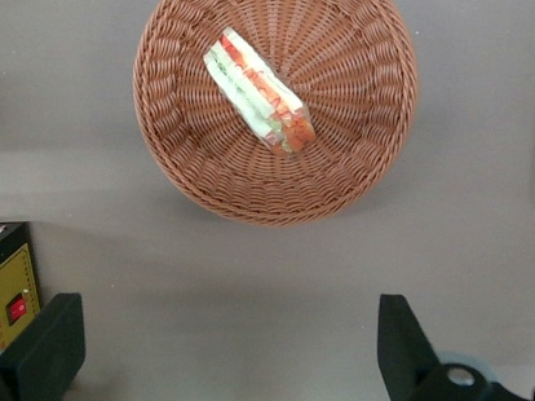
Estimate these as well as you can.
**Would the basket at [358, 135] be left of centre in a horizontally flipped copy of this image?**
yes

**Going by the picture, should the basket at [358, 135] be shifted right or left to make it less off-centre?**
left

